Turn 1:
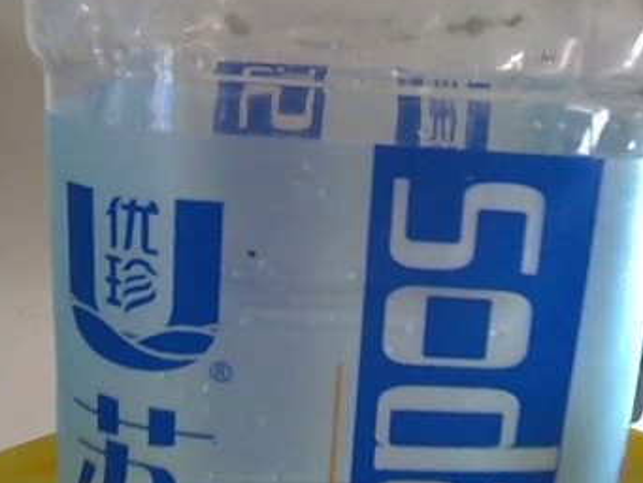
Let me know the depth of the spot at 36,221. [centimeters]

It's roughly 39.3 centimetres from the lens.

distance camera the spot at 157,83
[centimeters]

It's about 5.5 centimetres away.

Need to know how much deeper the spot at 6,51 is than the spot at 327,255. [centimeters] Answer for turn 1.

by 37.0 centimetres

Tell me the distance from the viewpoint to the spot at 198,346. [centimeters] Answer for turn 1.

5.6 centimetres.

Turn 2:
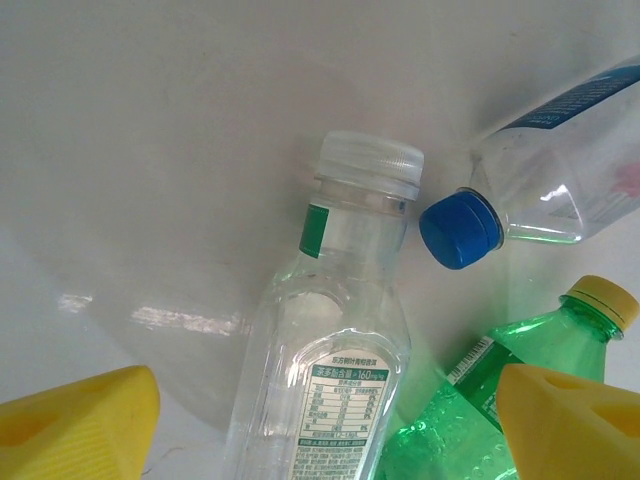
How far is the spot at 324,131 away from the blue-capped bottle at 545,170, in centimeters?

Best guess: 9.2 centimetres.

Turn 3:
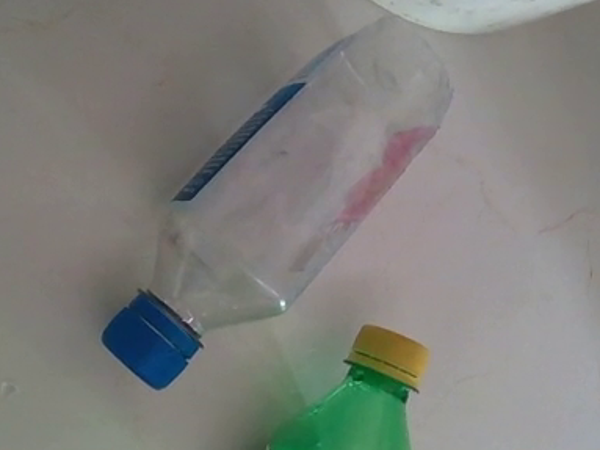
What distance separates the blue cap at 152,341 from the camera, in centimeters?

I'd estimate 20.2 centimetres.

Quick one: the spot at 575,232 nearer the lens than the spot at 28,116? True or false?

False.

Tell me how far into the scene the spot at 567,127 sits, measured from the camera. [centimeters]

Somewhere near 34.0 centimetres.

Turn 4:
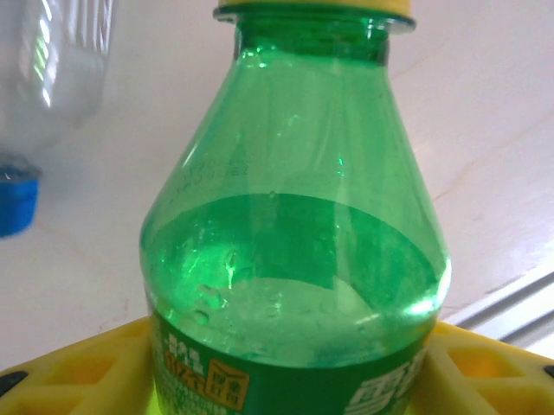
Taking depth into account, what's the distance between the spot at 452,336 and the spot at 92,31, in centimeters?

That's roughly 15.9 centimetres.

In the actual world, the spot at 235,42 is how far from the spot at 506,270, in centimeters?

It's about 20.1 centimetres.

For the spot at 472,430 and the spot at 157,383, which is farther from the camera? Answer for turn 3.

I think the spot at 472,430.

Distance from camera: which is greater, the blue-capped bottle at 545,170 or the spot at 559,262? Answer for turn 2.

My answer is the spot at 559,262.

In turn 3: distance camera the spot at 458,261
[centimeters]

That's 30.7 centimetres.

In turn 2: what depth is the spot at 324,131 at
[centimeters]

17.4 centimetres from the camera.

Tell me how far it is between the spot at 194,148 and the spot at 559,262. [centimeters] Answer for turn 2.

The distance is about 20.9 centimetres.

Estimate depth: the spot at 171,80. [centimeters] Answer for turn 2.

Looks like 15.3 centimetres.

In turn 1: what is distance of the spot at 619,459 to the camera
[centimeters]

It's about 6.6 centimetres away.

